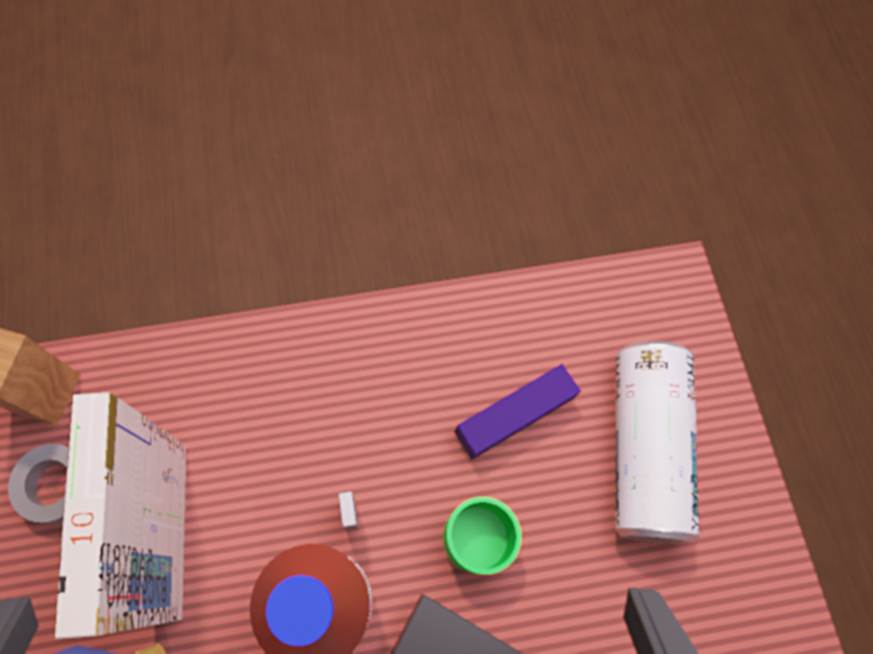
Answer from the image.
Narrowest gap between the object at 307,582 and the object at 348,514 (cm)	1.5
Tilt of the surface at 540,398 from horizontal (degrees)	0
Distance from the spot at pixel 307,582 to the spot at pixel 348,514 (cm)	12.9
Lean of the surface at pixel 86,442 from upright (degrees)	90
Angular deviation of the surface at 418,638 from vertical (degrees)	90
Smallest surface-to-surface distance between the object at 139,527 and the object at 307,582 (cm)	6.6
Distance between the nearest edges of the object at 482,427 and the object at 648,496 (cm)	2.5
